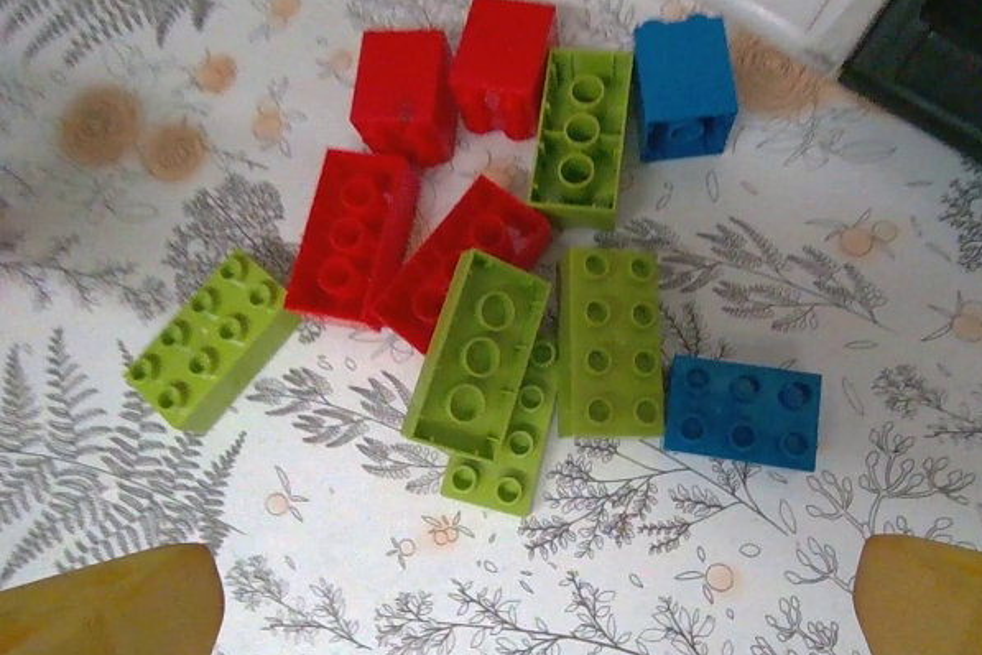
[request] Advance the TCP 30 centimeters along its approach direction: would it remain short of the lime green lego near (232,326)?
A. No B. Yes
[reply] A.
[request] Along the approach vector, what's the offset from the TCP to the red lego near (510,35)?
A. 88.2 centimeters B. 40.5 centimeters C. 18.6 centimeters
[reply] C.
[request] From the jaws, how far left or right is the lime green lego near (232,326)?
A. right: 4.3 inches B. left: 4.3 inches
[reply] B.
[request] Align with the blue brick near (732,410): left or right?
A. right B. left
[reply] A.
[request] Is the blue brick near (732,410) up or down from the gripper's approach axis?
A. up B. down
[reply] B.
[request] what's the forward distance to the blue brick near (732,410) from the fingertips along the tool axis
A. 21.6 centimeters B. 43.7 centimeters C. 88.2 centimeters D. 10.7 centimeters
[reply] D.
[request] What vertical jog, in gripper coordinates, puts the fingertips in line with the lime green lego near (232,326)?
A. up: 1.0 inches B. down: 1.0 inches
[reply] B.
